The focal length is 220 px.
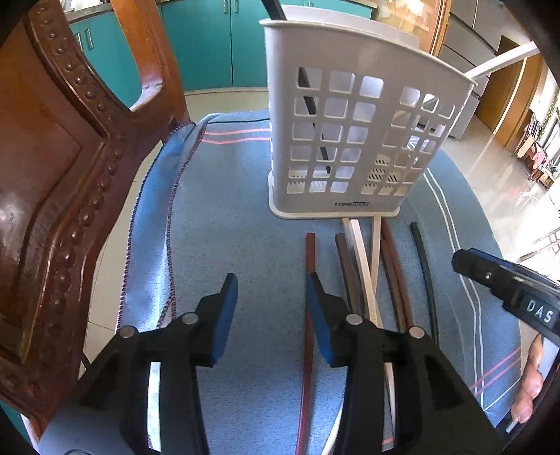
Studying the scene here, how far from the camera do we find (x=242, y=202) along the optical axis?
19.2 centimetres

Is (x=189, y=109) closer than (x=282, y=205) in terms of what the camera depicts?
No

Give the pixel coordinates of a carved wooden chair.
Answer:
[60, 168]

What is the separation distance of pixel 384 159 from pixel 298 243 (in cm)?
9.7

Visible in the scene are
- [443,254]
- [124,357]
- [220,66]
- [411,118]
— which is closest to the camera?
[124,357]

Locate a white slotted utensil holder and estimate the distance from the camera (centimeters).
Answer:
(354, 137), 12.0 centimeters

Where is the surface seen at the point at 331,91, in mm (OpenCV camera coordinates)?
(31, -70, 94)

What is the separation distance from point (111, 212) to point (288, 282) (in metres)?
0.135

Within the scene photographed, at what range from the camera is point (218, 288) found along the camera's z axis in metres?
0.149

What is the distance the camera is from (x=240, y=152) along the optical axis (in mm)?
224

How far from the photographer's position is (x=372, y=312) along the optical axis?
132 mm

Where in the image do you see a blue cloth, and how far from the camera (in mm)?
(228, 228), 176 mm

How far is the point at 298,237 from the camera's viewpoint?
0.179 meters

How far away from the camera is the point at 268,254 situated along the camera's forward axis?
168 mm

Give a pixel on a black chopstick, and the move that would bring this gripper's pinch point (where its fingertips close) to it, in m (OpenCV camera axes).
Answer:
(309, 105), offset (0.022, -0.103, -0.024)

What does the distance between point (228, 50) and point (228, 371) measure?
1478 millimetres

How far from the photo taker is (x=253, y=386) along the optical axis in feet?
0.373

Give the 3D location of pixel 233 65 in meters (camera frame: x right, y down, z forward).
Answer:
(-0.241, -1.021, 1.074)

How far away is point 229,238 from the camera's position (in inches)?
6.75

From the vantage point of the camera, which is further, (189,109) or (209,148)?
(189,109)

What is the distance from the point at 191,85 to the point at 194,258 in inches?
58.52
